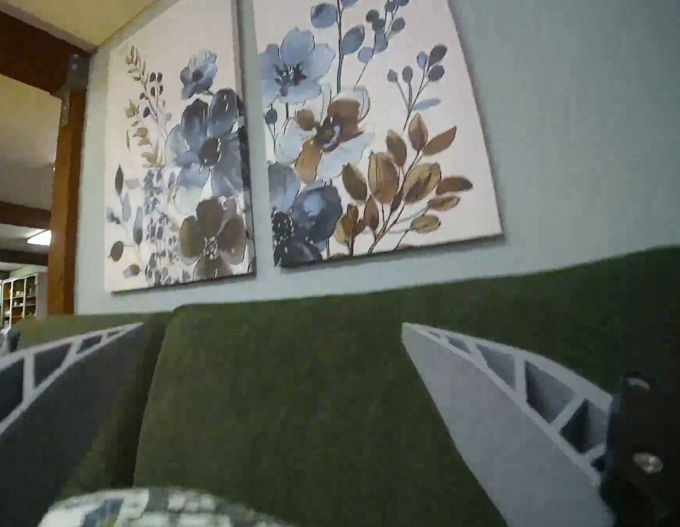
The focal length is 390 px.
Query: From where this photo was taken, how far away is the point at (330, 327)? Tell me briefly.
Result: Its depth is about 0.651m.
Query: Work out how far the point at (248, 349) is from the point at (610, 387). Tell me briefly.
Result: 0.544m
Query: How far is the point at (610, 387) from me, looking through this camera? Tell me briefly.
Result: Depth: 0.442m.
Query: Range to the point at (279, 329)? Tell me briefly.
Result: Depth: 0.691m.
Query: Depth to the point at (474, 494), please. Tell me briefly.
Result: Estimated at 0.463m.
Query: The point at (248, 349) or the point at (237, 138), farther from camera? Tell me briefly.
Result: The point at (237, 138) lies farther out.
